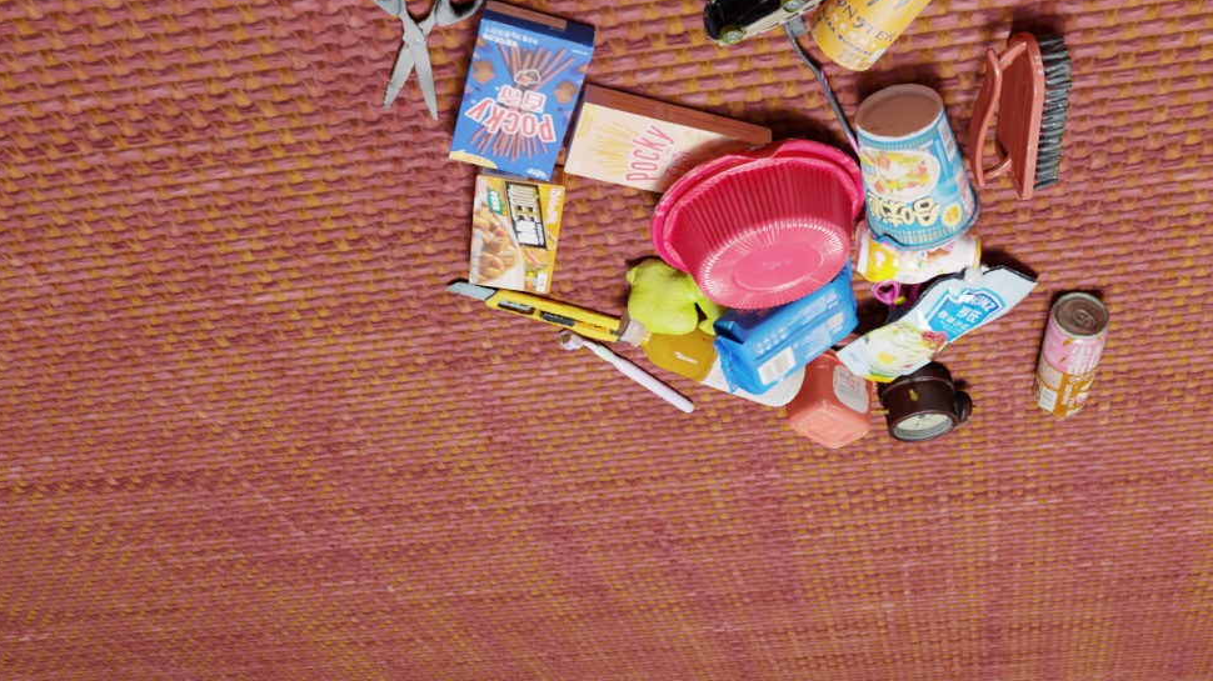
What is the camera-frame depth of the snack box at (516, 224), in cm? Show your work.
Edges: (521, 178), (504, 288)
Physical size across the view ~ 10.0 cm
Size in pixels = sqrt((521 - 504)**2 + (288 - 178)**2) = 111 px
Focal length ~ 1150 px
Depth = focal length * physical size / size in pixels = 1150 * 10.0 / 111 = 103.6 cm
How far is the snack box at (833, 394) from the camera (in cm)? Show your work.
Edges: (831, 350), (831, 449)
Physical size across the view ~ 10.2 cm
Size in pixels = 449 - 350 = 99 px
Depth = focal length * physical size / size in pixels = 1150 * 10.2 / 99 = 118.5 cm
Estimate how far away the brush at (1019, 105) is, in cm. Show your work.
Edges: (1045, 35), (1021, 198)
Physical size across the view ~ 13.0 cm
Size in pixels = sqrt((1045 - 1021)**2 + (198 - 35)**2) = 165 px
Depth = focal length * physical size / size in pixels = 1150 * 13.0 / 165 = 90.6 cm
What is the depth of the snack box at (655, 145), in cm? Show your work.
Edges: (583, 96), (771, 141)
Physical size across the view ~ 16.0 cm
Size in pixels = sqrt((771 - 583)**2 + (141 - 96)**2) = 193 px
Depth = focal length * physical size / size in pixels = 1150 * 16.0 / 193 = 95.3 cm
